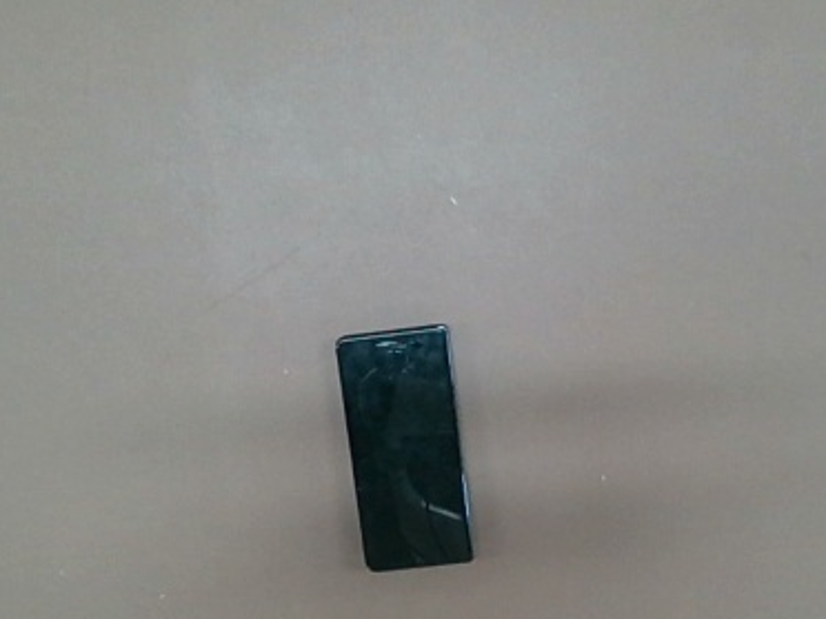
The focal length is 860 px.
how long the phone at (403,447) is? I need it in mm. Best guess, 155 millimeters.
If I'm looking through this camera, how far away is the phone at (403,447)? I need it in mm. 554 millimeters from the camera.
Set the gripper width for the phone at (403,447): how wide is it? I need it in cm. 7.0 centimeters
